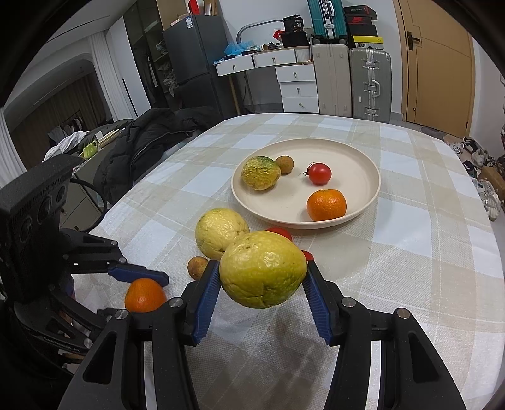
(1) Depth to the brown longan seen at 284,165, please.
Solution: 11.2 inches
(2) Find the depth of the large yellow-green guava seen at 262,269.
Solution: 3.9 inches
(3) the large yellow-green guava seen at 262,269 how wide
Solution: 1.8 inches
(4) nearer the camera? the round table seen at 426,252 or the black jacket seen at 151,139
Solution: the round table
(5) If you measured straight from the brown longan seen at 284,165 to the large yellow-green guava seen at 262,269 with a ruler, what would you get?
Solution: 8.6 inches
